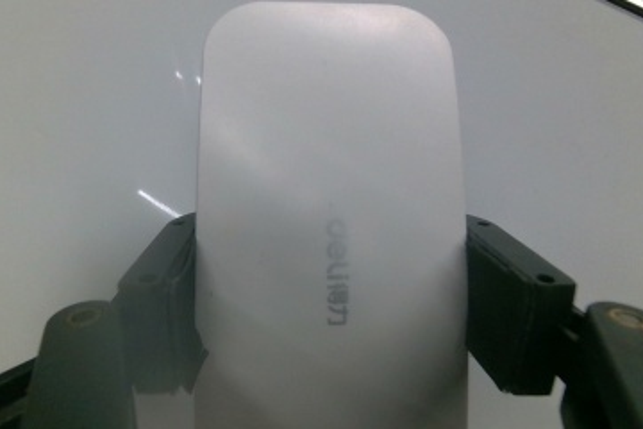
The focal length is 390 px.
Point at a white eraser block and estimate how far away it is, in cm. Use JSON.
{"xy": [331, 274], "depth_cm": 8.2}
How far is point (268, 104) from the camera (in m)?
0.086
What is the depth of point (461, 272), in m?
0.086
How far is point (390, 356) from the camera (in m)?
0.082
